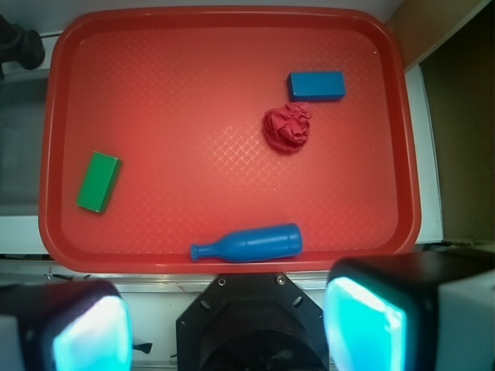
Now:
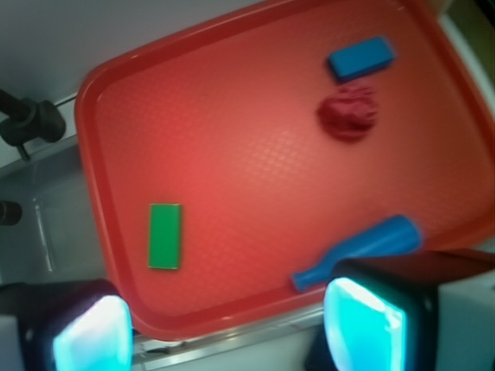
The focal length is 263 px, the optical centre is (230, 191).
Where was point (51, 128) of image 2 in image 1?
[30, 57]
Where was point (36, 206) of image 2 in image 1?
out of view
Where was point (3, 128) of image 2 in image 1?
out of view
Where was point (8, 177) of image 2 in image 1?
out of view
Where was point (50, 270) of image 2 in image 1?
out of view
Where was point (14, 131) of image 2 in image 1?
out of view
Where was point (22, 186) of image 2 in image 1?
out of view
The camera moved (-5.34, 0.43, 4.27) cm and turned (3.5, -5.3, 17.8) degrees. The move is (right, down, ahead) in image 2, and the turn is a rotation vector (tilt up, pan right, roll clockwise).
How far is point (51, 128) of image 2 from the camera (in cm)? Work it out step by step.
Same point in image 1: (30, 57)
Lens distortion: too large to triangulate
Depth ≈ 31.6 cm
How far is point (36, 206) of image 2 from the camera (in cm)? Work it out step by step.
Same point in image 1: out of view, so can't triangulate
Depth ≈ 32.1 cm
